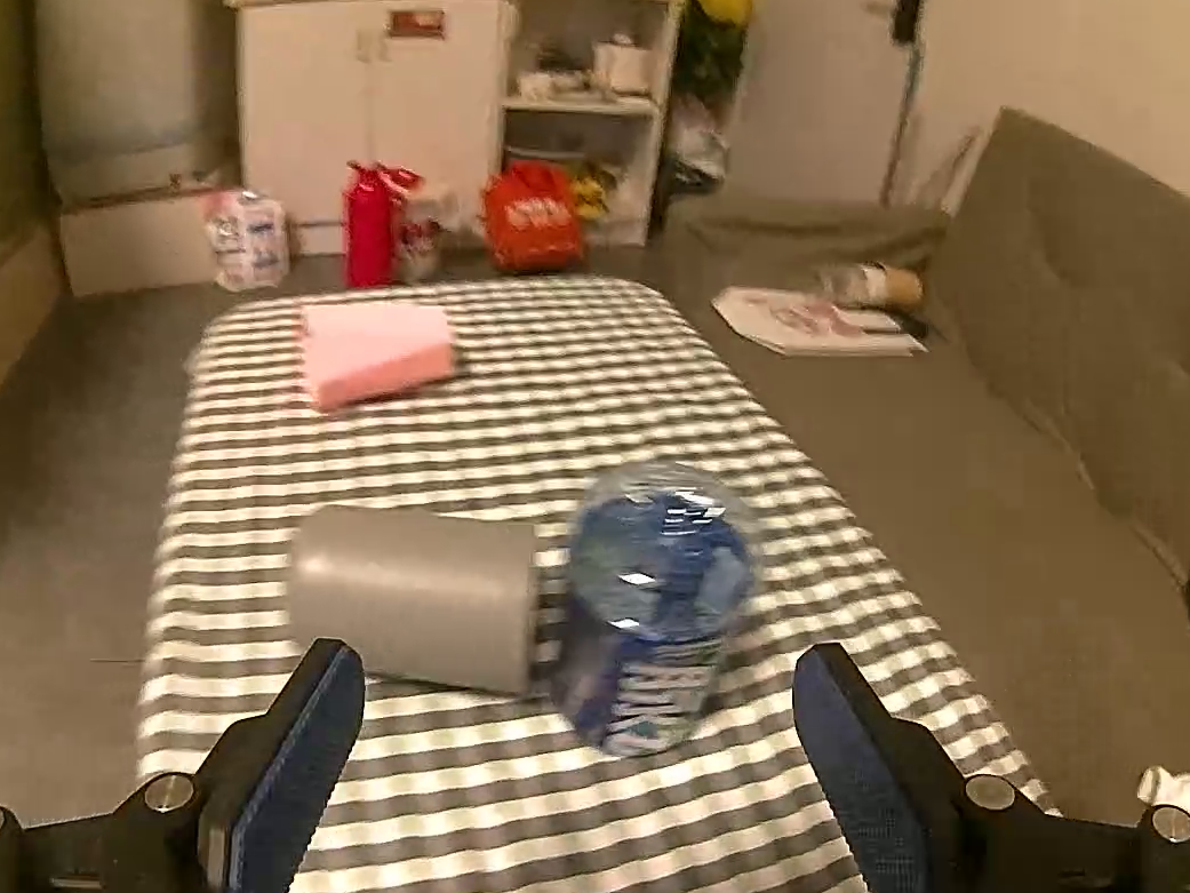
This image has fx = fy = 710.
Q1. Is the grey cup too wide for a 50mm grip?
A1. Yep

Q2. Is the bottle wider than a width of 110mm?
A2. Nope

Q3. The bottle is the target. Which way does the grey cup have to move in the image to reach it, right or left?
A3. right

